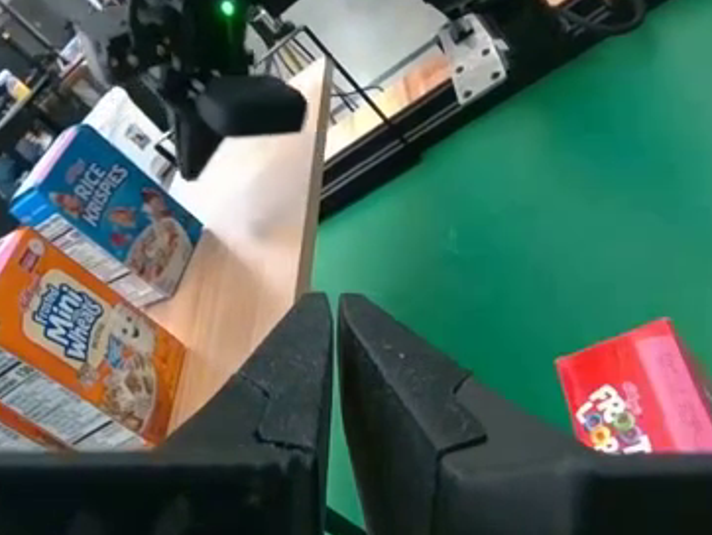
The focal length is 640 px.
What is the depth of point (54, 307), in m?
0.328
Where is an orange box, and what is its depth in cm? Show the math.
Pixel: (48, 343)
Opposite edges: (28, 421), (107, 287)
Size in pixels = √((107 − 28)² + (421 − 287)²) = 156 px
Real size ≈ 8.0 cm
Distance = focal length × real size / size in pixels = 640 × 8.0 / 156 = 32.8 cm
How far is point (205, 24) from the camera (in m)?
0.407
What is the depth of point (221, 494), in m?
0.035
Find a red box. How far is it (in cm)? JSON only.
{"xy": [648, 406], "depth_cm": 20.2}
